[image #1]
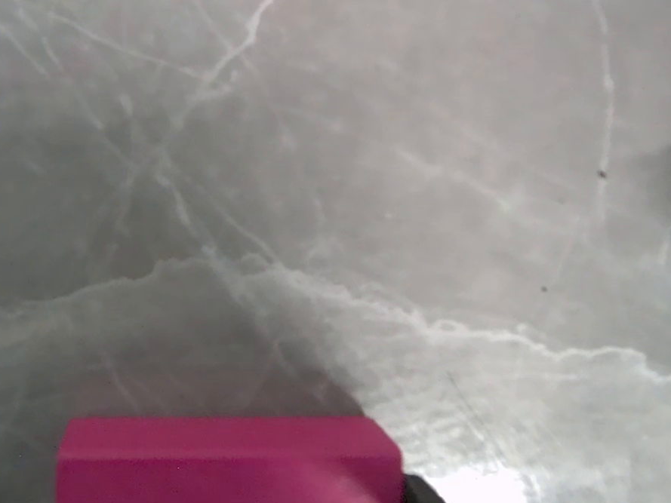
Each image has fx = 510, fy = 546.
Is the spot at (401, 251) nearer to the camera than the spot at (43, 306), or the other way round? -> the spot at (43, 306)
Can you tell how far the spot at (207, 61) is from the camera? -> ~9.2 centimetres
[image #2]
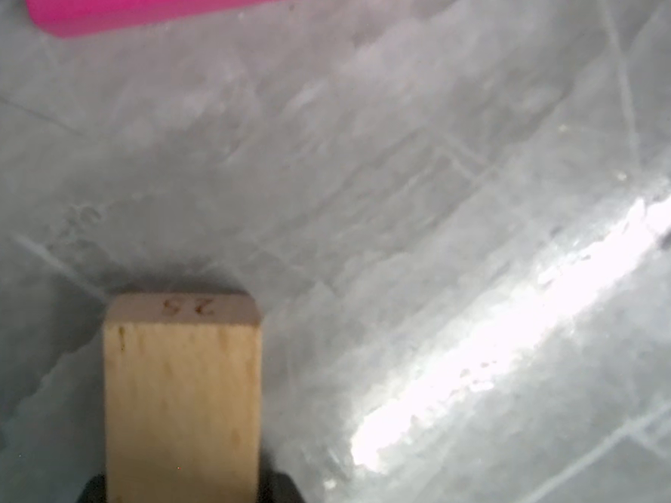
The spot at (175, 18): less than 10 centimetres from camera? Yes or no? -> yes
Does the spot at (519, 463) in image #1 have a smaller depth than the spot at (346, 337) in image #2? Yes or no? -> no
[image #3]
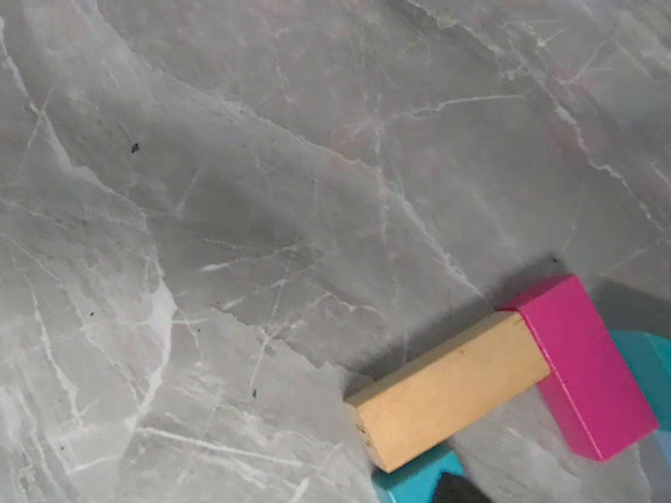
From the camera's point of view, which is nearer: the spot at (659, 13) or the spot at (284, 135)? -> the spot at (284, 135)
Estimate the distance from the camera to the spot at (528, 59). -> ~26.0 centimetres
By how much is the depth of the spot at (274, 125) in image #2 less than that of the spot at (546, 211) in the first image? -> 3.7 centimetres
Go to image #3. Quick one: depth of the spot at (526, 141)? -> ~25.4 centimetres
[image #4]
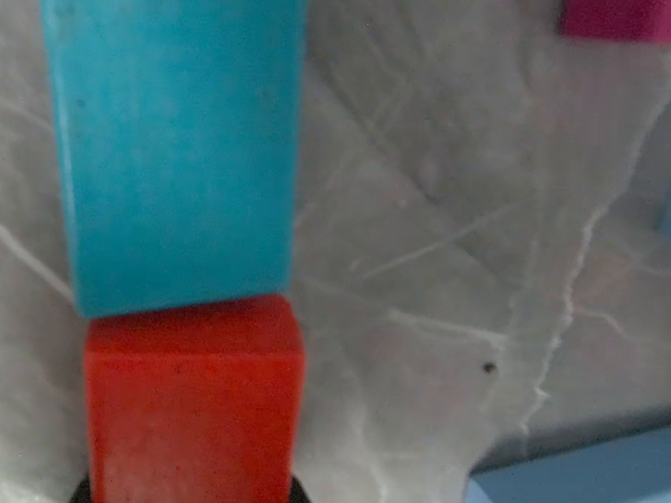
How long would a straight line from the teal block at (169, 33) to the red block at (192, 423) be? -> ~4.8 centimetres
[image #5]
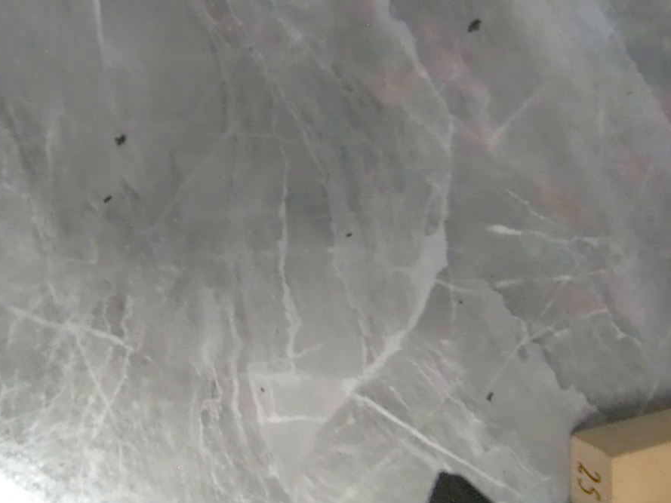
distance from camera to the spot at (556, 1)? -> ~16.7 centimetres
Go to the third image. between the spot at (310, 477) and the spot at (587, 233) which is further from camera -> the spot at (587, 233)
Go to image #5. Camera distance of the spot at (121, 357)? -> ~12.5 centimetres
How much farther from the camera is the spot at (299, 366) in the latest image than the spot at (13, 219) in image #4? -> 8.4 centimetres
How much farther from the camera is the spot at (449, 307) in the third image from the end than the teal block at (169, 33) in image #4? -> 18.1 centimetres
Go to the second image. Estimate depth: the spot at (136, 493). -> ~7.8 centimetres
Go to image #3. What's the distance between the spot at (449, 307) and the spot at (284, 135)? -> ~9.6 centimetres
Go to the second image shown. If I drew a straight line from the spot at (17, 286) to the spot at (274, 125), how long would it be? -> ~5.2 centimetres
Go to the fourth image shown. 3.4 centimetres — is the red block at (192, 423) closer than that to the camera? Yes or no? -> no
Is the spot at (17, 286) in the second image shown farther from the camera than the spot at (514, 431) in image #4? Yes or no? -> no
